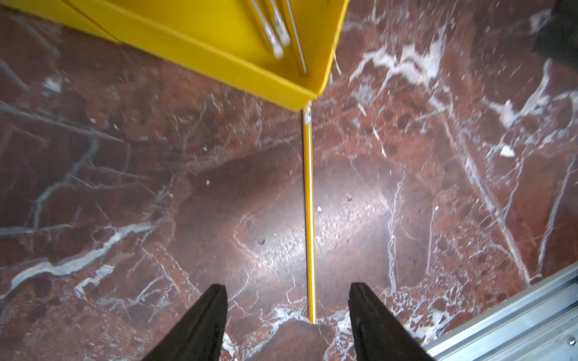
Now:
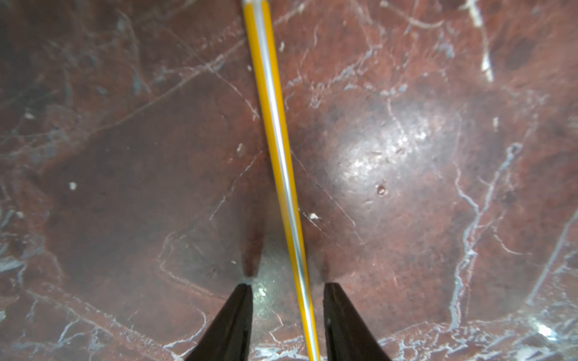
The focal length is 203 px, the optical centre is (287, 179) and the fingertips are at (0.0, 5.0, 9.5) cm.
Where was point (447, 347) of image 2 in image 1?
[392, 310]
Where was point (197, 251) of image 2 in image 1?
[257, 226]
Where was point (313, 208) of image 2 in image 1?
[319, 205]
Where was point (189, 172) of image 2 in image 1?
[266, 181]
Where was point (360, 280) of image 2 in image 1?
[341, 251]
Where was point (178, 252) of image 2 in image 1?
[247, 225]
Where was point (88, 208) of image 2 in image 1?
[209, 195]
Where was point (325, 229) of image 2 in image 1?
[324, 218]
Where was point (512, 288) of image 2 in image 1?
[417, 262]
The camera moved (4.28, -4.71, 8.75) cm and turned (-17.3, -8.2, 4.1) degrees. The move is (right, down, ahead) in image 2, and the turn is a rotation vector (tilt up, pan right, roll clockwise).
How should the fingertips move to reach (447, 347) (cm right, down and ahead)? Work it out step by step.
Same point in image 1: (392, 310)
Lens distortion: small
Without the rotation = (392, 310) rotated by (17.3, 8.2, -4.1) degrees = (422, 234)
Disparity in y = 234 − 347 = -113 px
Pixels from centre = 234 − 179 = 55 px
Depth = (focal length × move down − pixels from centre × move ahead) / disparity = (203 × (-4.71) − 55 × 8.75) / (-113) = (-956.13 − 481.25) / (-113) = -1437.38 / (-113) = 12.7 cm
Right of the camera ≈ 10.0 cm
Down from the camera ≈ 9.9 cm
From the fingertips = (right, down, depth) − fingertips = (10.0, 9.9, 12.7) − (0.0, 5.0, 9.5) = (10.0, 4.9, 3.2) cm
Between the fingers? no
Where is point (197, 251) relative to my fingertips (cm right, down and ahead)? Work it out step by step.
Same point in image 1: (257, 226)
Lens distortion: small
Without the rotation = (257, 226) rotated by (17.3, 8.2, -4.1) degrees = (288, 165)
Disparity in x = 288 − 197 = 91 px
Pixels from centre = 288 − 287 = 1 px
Depth = (focal length × move right − pixels from centre × move ahead) / disparity = (203 × 4.28 − 1 × 8.75) / 91 = (868.84 − 8.75) / 91 = 860.09 / 91 = 9.5 cm
Right of the camera ≈ -4.2 cm
Down from the camera ≈ 3.1 cm
From the fingertips = (right, down, depth) − fingertips = (-4.2, 3.1, 9.5) − (0.0, 5.0, 9.5) = (-4.2, -1.9, 0.0) cm
Between the fingers? maybe
